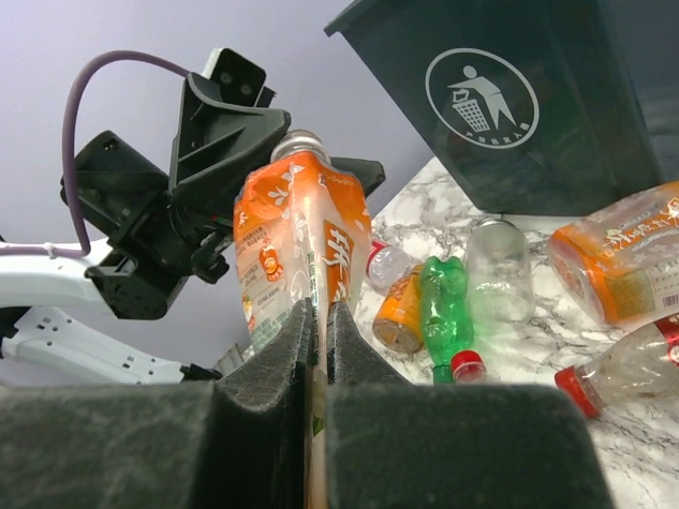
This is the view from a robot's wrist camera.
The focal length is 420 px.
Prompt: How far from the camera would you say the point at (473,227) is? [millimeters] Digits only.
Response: 628

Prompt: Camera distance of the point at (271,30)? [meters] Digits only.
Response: 0.764

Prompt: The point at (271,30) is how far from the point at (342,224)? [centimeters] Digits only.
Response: 72.3

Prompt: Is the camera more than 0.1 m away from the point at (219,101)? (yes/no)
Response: yes

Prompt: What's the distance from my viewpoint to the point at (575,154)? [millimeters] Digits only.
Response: 428

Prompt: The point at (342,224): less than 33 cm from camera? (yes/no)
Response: yes

